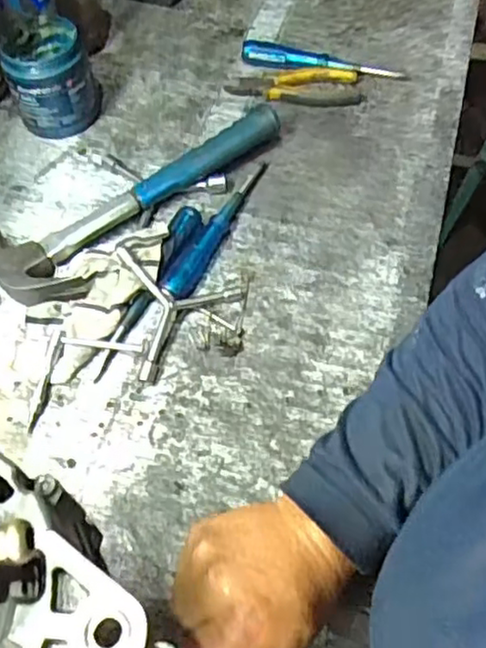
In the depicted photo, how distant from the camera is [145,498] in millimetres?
525

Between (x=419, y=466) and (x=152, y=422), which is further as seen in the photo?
(x=152, y=422)

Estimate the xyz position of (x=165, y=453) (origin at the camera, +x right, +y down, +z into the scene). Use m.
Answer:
(-0.064, 0.105, 0.544)

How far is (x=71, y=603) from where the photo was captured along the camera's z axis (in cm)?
24.1

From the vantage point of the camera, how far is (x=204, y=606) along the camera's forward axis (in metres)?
0.36

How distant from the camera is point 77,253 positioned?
0.62m

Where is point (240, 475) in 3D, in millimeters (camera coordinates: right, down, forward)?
(-2, 119, 532)

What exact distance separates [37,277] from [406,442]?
0.37 m

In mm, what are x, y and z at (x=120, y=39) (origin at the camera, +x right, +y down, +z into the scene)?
(-160, -372, 842)

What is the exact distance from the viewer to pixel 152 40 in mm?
832

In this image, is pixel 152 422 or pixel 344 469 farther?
pixel 152 422

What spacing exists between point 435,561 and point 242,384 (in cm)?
28.1

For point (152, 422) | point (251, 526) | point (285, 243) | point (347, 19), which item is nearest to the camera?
point (251, 526)

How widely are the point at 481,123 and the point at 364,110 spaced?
879 mm

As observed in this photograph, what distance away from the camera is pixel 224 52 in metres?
0.81

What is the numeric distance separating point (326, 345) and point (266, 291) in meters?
0.08

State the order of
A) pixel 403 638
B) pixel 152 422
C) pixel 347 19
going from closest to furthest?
pixel 403 638 < pixel 152 422 < pixel 347 19

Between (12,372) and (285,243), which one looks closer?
(12,372)

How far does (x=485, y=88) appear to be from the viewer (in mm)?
1475

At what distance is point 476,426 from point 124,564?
276mm

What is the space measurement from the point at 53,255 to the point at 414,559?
0.44m

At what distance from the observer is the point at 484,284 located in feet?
1.31

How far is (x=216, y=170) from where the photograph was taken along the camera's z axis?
69.6 cm
